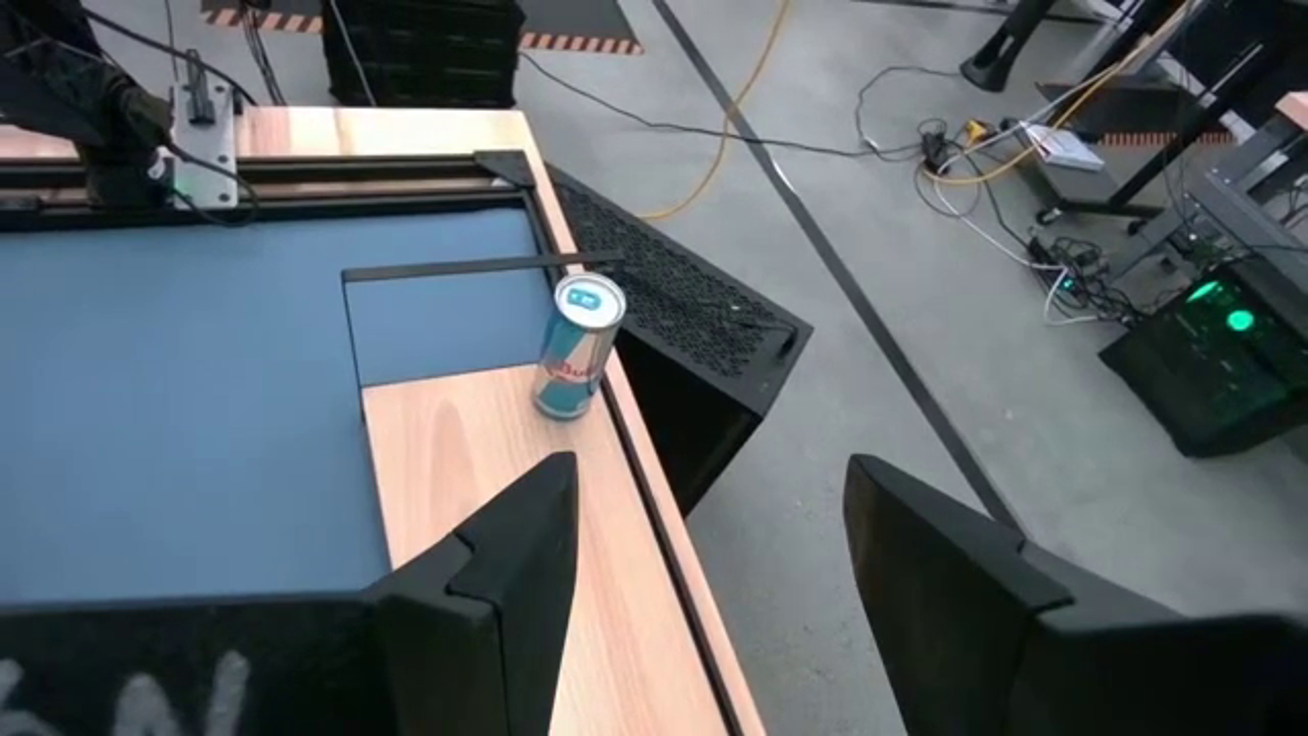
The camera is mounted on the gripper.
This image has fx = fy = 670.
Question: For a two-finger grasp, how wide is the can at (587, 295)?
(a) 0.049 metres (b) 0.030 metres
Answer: (a)

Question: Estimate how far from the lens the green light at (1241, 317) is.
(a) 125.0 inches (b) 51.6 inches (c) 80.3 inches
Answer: (c)

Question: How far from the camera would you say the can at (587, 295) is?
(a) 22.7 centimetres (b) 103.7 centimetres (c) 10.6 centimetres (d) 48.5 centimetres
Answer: (d)

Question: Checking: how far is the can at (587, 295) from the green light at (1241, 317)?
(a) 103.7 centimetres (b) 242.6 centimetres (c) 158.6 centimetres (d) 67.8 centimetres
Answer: (b)

